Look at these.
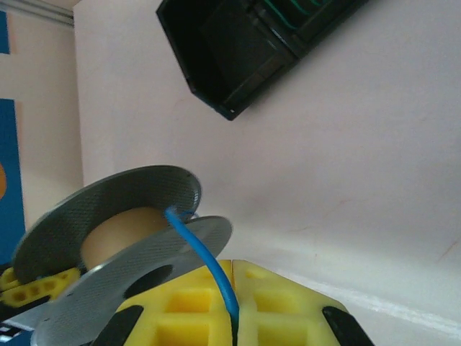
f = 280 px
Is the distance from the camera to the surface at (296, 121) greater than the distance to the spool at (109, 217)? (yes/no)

yes

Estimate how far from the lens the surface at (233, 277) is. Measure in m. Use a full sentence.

The z-distance from the camera to the surface at (233, 277) is 0.078 meters.

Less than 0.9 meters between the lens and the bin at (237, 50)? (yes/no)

yes

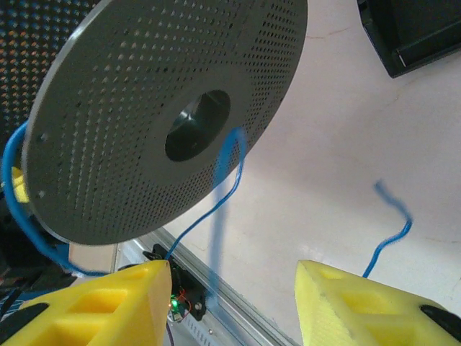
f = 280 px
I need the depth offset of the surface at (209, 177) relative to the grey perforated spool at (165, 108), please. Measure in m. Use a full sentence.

The depth of the surface at (209, 177) minus the depth of the grey perforated spool at (165, 108) comes out to 0.089 meters.

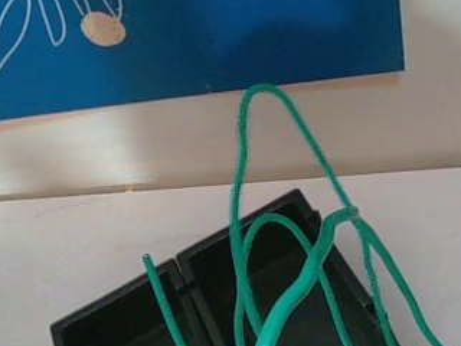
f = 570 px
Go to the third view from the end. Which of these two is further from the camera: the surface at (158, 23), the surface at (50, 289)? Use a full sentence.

For the surface at (158, 23) versus the surface at (50, 289), the deeper object is the surface at (158, 23).

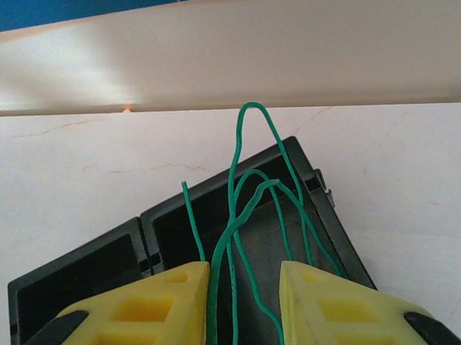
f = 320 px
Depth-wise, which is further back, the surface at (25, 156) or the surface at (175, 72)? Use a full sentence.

Of the surface at (25, 156) and the surface at (175, 72), the camera is farther from the surface at (25, 156).

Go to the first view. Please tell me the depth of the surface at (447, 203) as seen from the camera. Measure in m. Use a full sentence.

The distance between the lens and the surface at (447, 203) is 0.261 meters.

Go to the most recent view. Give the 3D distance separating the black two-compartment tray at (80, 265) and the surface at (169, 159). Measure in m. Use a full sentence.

Between the black two-compartment tray at (80, 265) and the surface at (169, 159), the distance is 0.127 meters.

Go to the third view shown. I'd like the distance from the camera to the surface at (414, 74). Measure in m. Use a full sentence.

The z-distance from the camera to the surface at (414, 74) is 0.453 meters.

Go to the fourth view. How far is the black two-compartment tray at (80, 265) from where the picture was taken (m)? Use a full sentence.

The range from the camera to the black two-compartment tray at (80, 265) is 0.245 meters.

